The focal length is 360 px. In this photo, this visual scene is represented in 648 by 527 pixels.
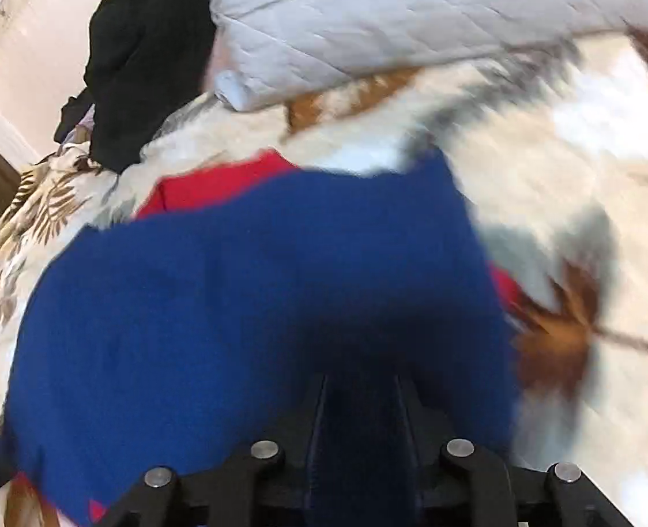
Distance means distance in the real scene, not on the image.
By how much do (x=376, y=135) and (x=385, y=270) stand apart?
0.416 ft

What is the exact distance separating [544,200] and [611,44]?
20.1 cm

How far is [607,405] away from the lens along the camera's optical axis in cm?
10.0

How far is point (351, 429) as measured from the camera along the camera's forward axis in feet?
0.402

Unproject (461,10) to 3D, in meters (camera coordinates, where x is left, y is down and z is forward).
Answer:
(-0.099, -0.199, 0.207)

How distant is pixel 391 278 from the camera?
0.151 meters

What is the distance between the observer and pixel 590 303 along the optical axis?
0.408 ft

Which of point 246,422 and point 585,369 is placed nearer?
point 585,369

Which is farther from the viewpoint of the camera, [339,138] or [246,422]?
[339,138]

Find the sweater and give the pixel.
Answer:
(236, 297)

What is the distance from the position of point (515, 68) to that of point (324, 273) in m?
0.225

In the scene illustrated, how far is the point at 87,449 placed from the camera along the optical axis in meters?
0.168

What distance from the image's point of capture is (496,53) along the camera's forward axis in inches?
9.03

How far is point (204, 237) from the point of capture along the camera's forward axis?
0.222 metres

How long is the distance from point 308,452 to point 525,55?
308 millimetres

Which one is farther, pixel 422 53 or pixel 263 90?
pixel 263 90

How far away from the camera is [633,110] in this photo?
0.156 meters

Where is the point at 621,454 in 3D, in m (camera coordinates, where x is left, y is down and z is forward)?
(-0.115, 0.073, 0.086)
